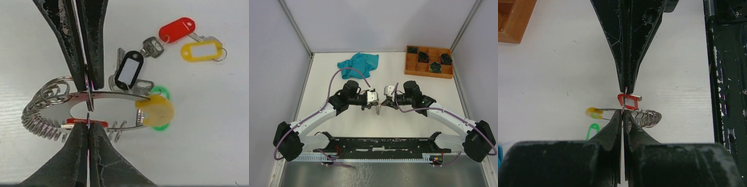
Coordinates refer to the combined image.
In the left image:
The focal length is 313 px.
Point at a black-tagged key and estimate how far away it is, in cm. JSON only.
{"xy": [129, 69], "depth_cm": 33.6}
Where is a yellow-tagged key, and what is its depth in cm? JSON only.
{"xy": [201, 49], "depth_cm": 35.6}
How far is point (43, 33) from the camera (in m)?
0.346
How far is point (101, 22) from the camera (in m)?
0.123
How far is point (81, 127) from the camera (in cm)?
13.4
